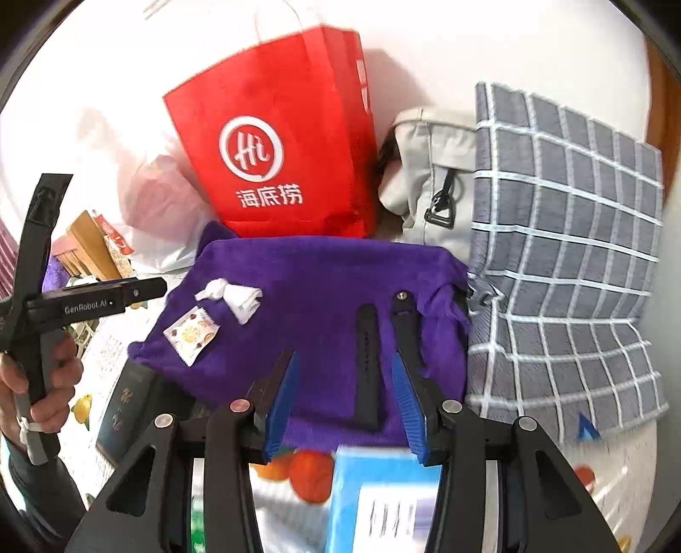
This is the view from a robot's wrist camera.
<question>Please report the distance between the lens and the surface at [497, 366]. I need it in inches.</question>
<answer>Estimated at 6.9 inches.</answer>
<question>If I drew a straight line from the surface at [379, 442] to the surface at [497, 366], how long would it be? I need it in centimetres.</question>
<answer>It comes to 10.7 centimetres.</answer>
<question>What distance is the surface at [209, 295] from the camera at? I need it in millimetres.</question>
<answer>The surface at [209, 295] sits about 307 millimetres away.</answer>
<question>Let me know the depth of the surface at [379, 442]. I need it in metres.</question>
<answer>Close to 0.158 metres.</answer>
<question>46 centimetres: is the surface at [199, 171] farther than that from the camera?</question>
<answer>no</answer>
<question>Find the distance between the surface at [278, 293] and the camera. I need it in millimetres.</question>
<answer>It's about 306 millimetres away.</answer>
